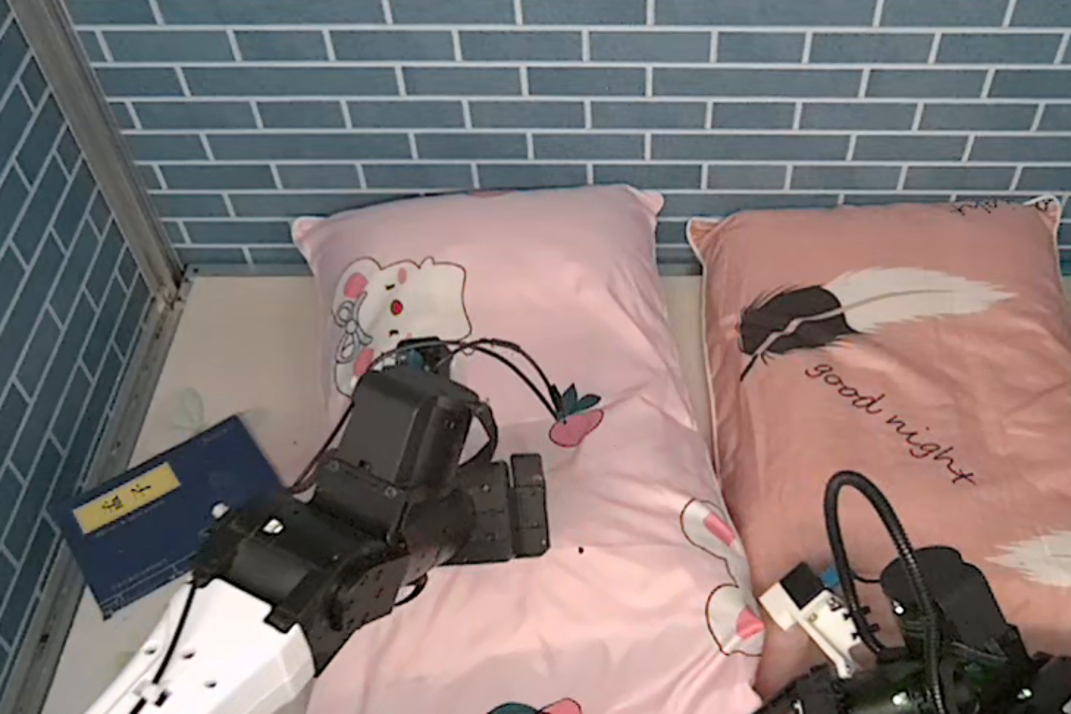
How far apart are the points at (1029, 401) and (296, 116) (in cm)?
78.3
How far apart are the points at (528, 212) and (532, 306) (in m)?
0.161
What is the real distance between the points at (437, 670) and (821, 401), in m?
0.428
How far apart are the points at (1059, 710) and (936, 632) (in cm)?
8.4
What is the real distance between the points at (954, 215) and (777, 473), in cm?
39.7
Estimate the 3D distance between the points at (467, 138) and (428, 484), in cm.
62.6
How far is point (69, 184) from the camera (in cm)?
108.3
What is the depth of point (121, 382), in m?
1.188
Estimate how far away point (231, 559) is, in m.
0.520
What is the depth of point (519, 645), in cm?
82.8
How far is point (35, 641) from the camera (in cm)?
99.9
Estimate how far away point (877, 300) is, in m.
1.100
